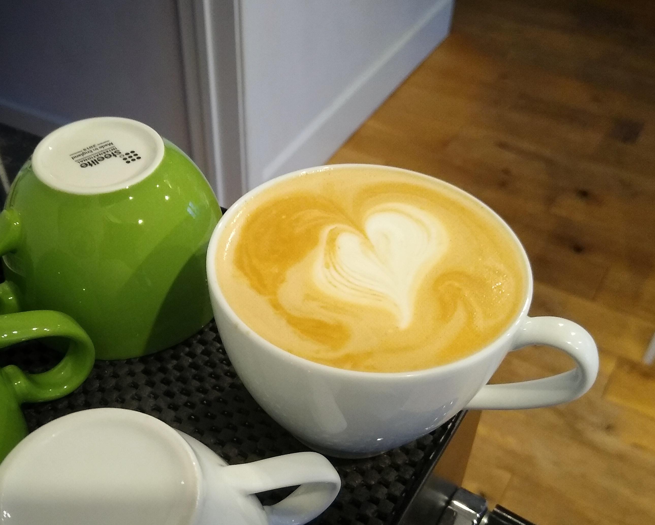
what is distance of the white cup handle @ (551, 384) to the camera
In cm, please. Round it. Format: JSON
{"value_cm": 32}
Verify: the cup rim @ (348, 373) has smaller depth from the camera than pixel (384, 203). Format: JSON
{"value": true}
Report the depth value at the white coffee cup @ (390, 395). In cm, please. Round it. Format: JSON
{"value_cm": 28}
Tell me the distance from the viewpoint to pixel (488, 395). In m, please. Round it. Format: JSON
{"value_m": 0.33}
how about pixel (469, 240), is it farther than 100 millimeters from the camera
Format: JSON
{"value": true}
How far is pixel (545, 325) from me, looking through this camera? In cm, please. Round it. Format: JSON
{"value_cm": 30}
